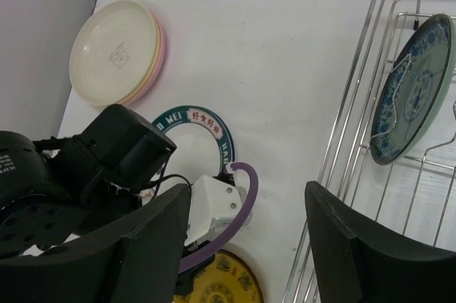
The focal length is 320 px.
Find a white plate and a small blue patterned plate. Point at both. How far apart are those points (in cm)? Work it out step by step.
White plate: at (115, 47), depth ≈ 57.8 cm
Small blue patterned plate: at (417, 85), depth ≈ 29.0 cm
Difference in the image plane ≈ 42.9 cm
Depth difference = 57.8 - 29.0 = 28.8 cm
Total distance = sqrt(difference in the image plane^2 + depth difference^2) = sqrt(42.9^2 + 28.8^2) = 51.7 cm
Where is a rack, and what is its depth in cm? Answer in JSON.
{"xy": [444, 197], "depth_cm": 34.6}
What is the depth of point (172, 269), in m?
0.119
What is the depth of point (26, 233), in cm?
21.0
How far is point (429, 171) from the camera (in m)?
0.357
